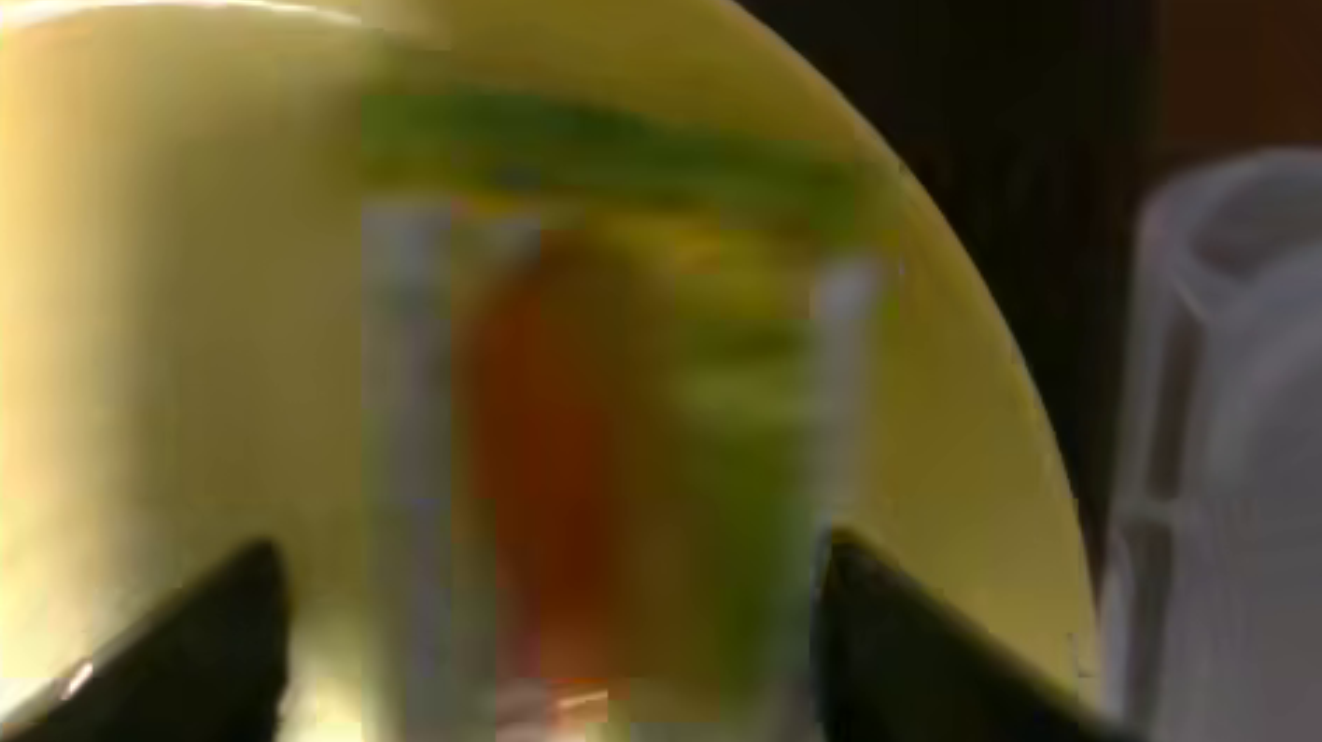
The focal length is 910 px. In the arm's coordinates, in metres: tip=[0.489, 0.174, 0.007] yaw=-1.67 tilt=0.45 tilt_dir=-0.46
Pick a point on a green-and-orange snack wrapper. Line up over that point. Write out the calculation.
Green-and-orange snack wrapper: at (583, 427)
Where the gripper would land: (523, 598)
Offset right in the picture ≈ 0.006 m
Offset up in the picture ≈ 0.019 m
Picture right, in the arm's axes = (cos(yaw), sin(yaw)) = (cos(-1.67), sin(-1.67)) = (-0.099, -0.995)
Picture up, in the arm's axes = (-sin(yaw), cos(yaw)) = (0.995, -0.099)
Move = offset right * picture right + offset up * picture up = 0.006 * (-0.099, -0.995) + 0.019 * (0.995, -0.099) = (0.018, -0.008) m
Target = tip + move = (0.489, 0.174) + (0.018, -0.008) = (0.507, 0.166) m
Distance to move = sqrt(0.018^2 + (-0.008)^2) = 0.01970 m
Lined up before the move (within 0.02 m)? 0.01970 < 0.02, so yes
